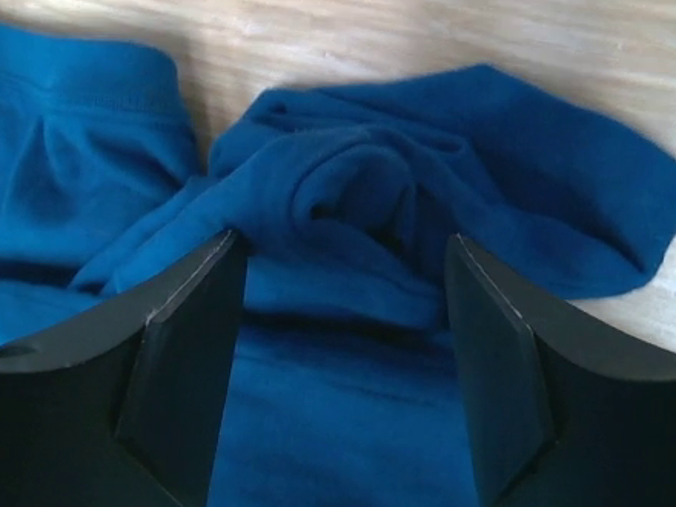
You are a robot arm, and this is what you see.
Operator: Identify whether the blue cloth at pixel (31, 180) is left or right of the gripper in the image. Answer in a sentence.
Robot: I'm going with left.
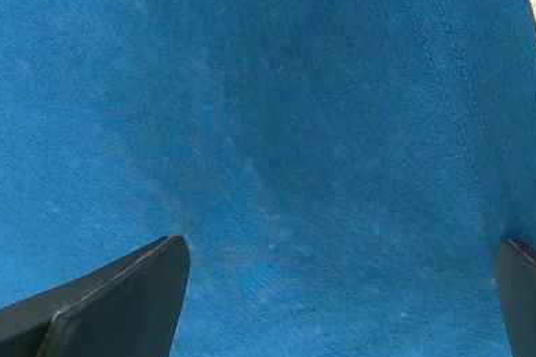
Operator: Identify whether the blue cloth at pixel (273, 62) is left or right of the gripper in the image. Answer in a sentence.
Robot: I'm going with left.
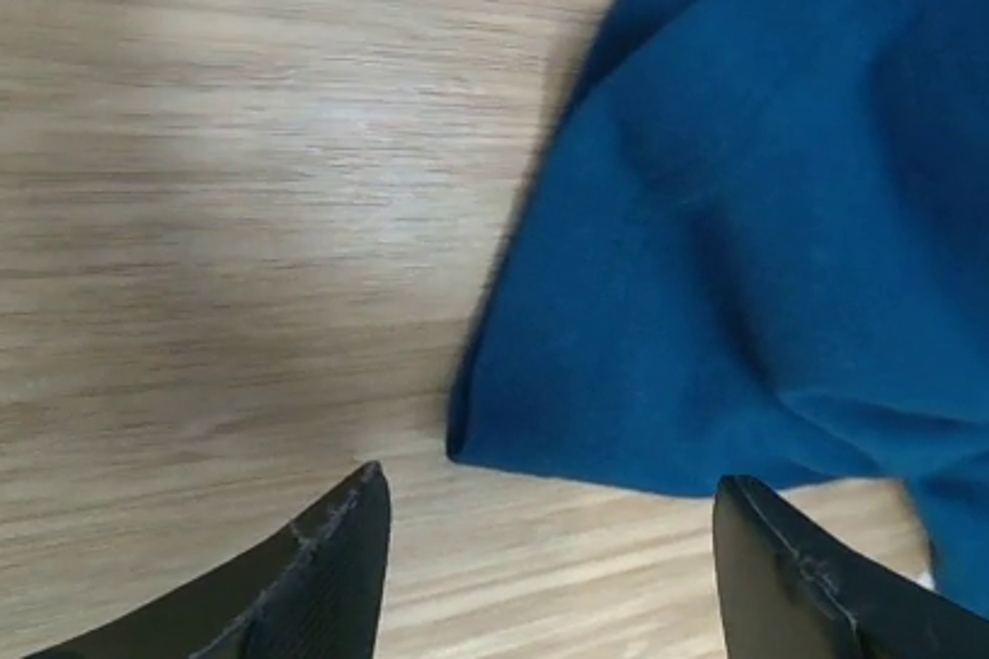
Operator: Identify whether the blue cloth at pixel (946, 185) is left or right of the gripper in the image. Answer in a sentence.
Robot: I'm going with right.
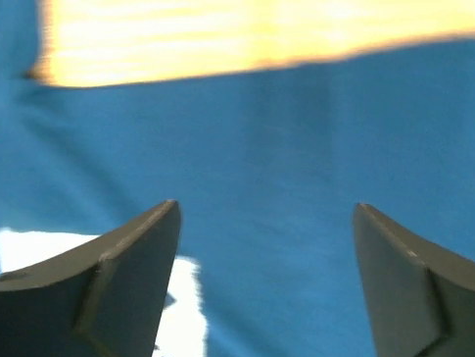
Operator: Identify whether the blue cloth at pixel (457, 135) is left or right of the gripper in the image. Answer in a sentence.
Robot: I'm going with right.
